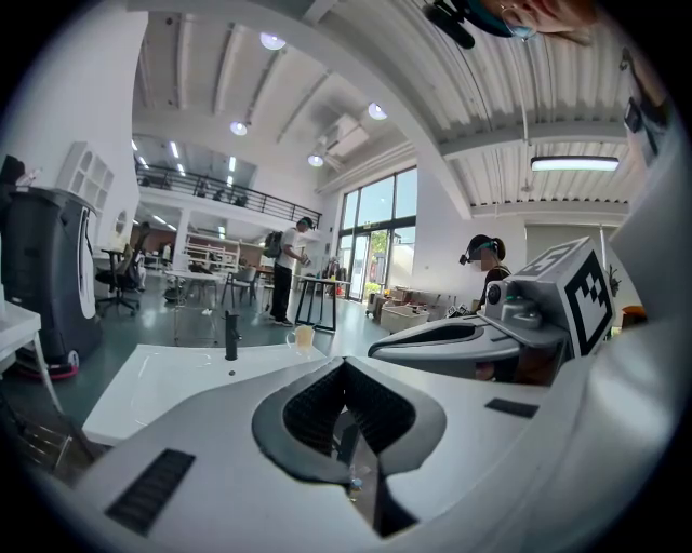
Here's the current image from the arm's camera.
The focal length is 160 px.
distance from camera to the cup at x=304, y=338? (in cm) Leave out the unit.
63
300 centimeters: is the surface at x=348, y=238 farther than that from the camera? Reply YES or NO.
YES.
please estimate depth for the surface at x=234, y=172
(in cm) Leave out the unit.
605
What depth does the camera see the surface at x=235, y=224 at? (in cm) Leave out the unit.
600
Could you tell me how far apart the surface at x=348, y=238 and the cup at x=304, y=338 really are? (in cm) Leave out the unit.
579
